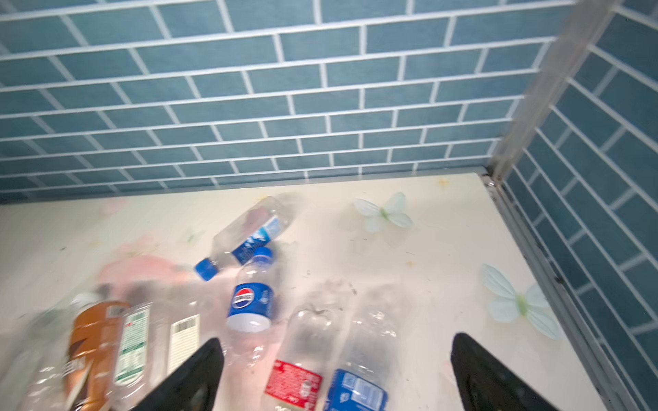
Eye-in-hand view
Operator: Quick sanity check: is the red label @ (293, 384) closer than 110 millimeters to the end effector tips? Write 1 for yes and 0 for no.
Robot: 0
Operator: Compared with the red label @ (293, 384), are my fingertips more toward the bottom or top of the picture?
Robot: top
